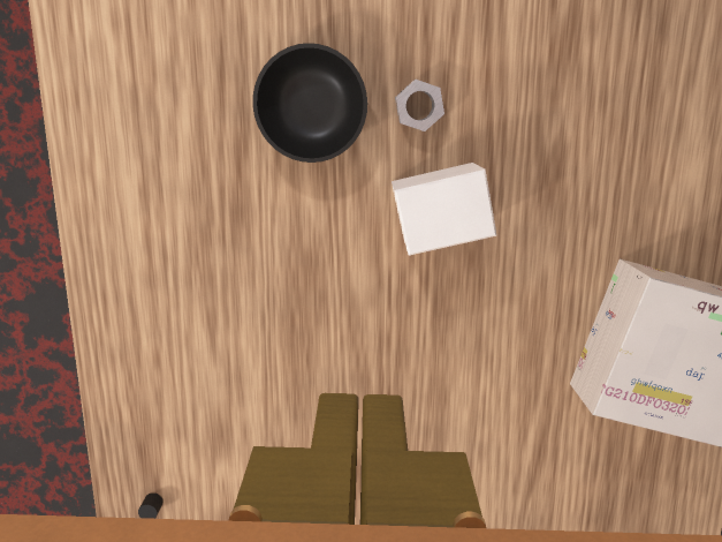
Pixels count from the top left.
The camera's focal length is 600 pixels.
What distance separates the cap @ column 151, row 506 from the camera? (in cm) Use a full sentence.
From where the picture was taken, the cap @ column 151, row 506 is about 52.0cm away.
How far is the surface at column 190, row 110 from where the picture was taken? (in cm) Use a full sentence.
The surface at column 190, row 110 sits 44.7cm from the camera.
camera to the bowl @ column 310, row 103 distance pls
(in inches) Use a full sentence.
From the lens, the bowl @ column 310, row 103 is about 17.4in away.
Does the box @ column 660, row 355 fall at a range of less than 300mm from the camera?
Nope
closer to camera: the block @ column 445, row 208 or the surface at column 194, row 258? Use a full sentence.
Looking at the block @ column 445, row 208 and the surface at column 194, row 258, the camera sits closer to the block @ column 445, row 208.
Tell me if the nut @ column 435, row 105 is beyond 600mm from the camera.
Nope
